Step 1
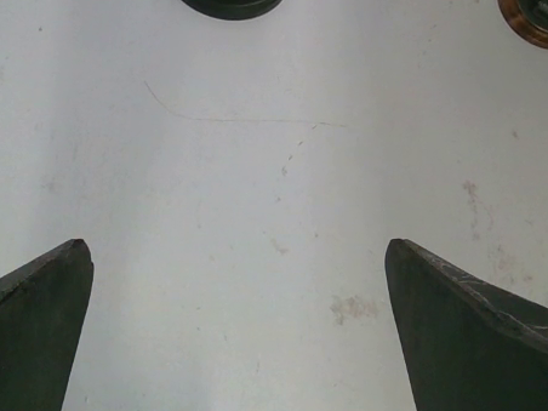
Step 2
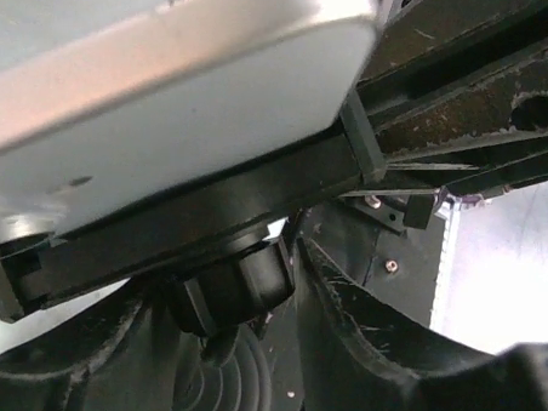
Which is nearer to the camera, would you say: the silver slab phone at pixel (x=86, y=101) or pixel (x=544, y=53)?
The silver slab phone at pixel (x=86, y=101).
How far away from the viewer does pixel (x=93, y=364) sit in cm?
6.5 cm.
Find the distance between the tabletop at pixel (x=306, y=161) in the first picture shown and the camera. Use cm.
41.4 cm.
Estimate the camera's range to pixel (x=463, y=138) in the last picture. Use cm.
12.1 cm.
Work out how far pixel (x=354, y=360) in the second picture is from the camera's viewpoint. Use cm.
6.9 cm.
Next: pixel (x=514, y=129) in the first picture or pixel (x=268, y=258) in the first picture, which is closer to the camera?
Pixel (x=268, y=258) in the first picture.
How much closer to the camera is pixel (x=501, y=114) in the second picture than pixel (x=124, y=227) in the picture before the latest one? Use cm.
25.4 cm.
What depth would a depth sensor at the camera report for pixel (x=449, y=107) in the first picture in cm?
45.5 cm.
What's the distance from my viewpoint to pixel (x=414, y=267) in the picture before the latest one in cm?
12.8 cm.
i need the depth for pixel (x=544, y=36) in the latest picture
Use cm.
11.5 cm.
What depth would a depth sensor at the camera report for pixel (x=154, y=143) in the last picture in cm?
6.1 cm.
